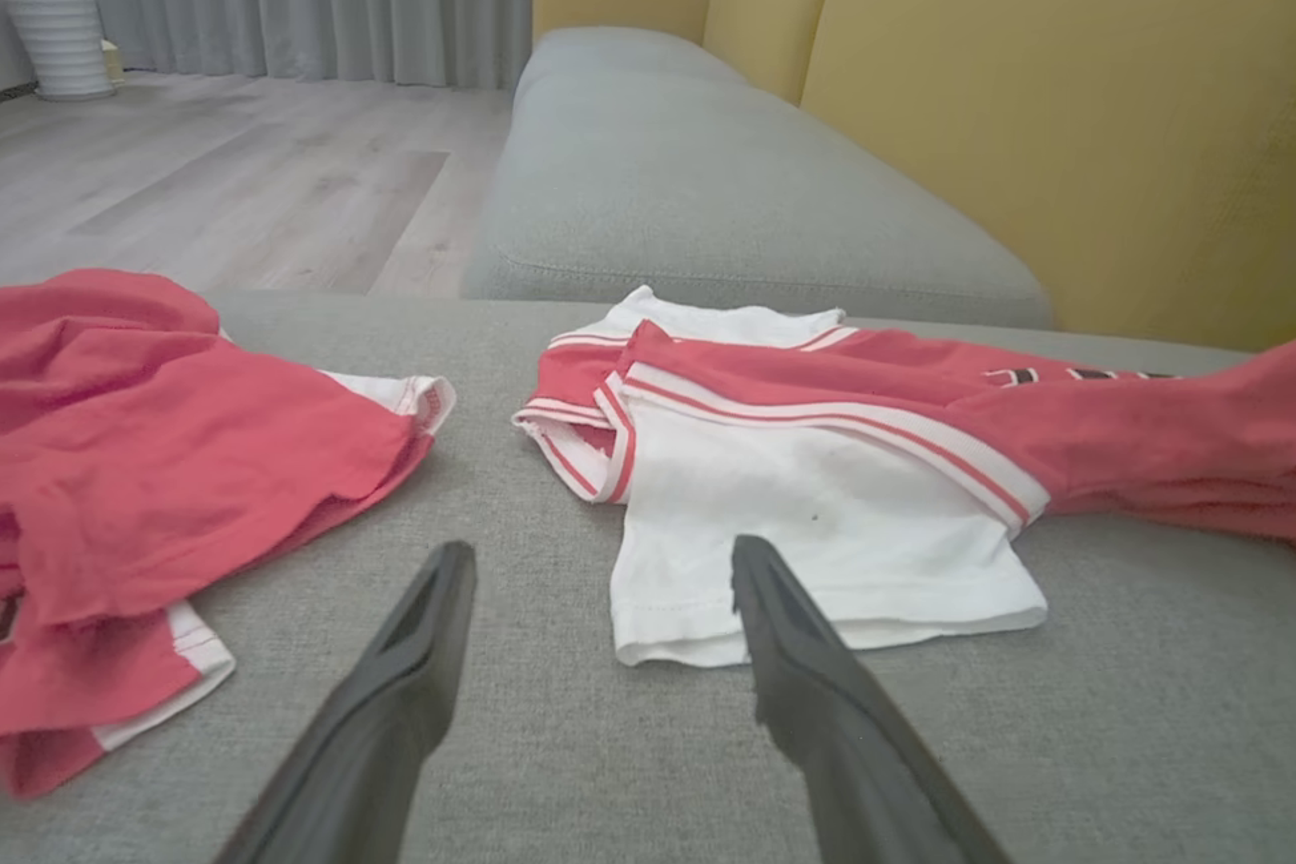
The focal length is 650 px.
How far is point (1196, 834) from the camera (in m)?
0.159
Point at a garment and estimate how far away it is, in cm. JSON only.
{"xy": [69, 458], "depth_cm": 20.1}
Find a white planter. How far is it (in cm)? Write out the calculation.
Pixel: (81, 72)
Endpoints: (27, 51), (101, 36)
Size in the image = √((101 - 27)² + (51 - 36)²) = 76 px
True size ≈ 28.0 cm
Distance = focal length × true size / size in the image = 650 × 28.0 / 76 = 239.5 cm
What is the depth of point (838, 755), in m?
0.070
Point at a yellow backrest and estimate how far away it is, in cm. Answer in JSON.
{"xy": [1187, 143], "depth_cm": 51.4}
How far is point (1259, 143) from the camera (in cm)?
47.0
